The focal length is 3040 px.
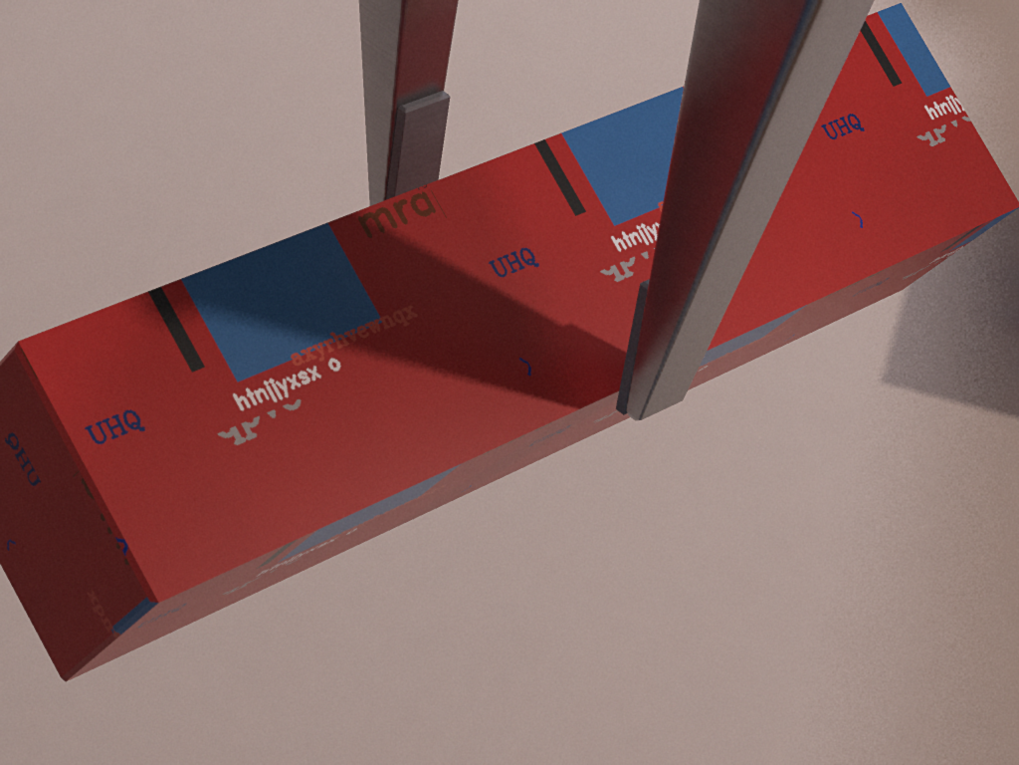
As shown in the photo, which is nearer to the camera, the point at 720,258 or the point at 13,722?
the point at 720,258

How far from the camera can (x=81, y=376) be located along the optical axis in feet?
1.486

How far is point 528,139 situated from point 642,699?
16.1 cm

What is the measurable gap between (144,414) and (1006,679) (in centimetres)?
35.0

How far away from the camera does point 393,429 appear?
0.476 m

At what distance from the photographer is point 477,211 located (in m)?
0.501

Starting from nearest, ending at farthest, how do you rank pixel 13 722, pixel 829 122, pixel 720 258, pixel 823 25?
1. pixel 823 25
2. pixel 720 258
3. pixel 829 122
4. pixel 13 722

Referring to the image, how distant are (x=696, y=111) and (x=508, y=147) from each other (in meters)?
0.358

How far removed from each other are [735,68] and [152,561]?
11.3 centimetres

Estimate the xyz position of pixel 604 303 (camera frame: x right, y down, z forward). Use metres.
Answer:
(0.016, -0.013, 0.506)

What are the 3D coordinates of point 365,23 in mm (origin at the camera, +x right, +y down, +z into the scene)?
(-24, -61, 516)

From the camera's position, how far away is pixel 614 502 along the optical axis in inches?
30.38

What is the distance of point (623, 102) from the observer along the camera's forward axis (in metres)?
0.823

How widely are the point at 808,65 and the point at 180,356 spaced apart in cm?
10.4

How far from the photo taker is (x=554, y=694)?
2.459 ft

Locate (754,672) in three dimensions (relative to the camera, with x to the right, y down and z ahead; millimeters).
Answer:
(61, 72, 751)

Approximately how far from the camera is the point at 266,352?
0.470 metres

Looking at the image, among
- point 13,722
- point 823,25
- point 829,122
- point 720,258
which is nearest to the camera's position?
point 823,25

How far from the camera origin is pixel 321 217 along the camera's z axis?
809 millimetres

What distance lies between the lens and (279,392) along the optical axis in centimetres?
46.8

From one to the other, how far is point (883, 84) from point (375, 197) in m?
0.098
